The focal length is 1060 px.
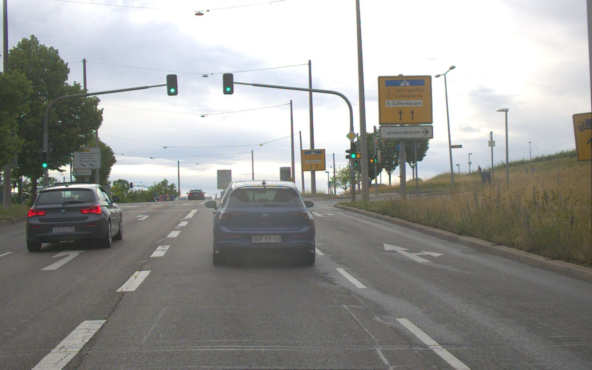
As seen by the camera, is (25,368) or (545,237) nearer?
(25,368)

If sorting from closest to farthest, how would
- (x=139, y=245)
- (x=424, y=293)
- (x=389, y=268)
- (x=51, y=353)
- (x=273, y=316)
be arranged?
1. (x=51, y=353)
2. (x=273, y=316)
3. (x=424, y=293)
4. (x=389, y=268)
5. (x=139, y=245)

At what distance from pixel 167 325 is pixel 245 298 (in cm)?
277

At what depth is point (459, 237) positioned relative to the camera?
24195 millimetres

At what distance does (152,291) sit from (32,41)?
49171 millimetres

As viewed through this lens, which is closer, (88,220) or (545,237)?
(545,237)

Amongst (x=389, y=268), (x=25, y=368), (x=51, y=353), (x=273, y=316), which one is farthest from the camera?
(x=389, y=268)

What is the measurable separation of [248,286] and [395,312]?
3130 millimetres

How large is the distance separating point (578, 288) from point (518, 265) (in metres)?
3.52

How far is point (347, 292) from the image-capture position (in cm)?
1387

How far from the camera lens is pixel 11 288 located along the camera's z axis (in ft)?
49.7

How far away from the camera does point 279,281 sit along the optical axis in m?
15.8

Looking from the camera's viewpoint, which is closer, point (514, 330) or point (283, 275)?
point (514, 330)

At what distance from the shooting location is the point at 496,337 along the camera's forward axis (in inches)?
398

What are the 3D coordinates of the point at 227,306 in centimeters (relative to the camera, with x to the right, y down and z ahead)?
(-80, 148, 1257)

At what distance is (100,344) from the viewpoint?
9774mm

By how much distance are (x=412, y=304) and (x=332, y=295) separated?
1.31 metres

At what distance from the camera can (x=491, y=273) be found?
16534 millimetres

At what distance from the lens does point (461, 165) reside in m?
73.3

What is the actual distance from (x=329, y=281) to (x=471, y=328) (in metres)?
5.10

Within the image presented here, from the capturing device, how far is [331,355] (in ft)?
30.0

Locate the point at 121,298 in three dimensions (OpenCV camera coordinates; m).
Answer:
(-2.22, 1.50, 13.59)

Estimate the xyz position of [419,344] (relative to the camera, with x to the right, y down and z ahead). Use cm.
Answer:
(116, 150, 976)
